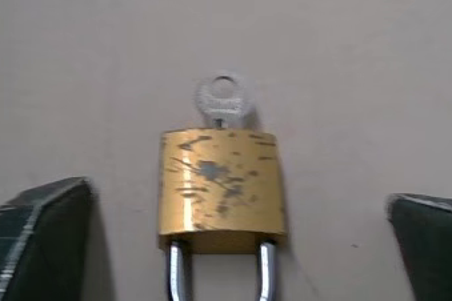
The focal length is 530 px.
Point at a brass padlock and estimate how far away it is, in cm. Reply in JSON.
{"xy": [222, 187], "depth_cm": 9.8}
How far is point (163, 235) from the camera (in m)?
0.095
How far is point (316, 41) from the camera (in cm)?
12.7
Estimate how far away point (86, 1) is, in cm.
13.2
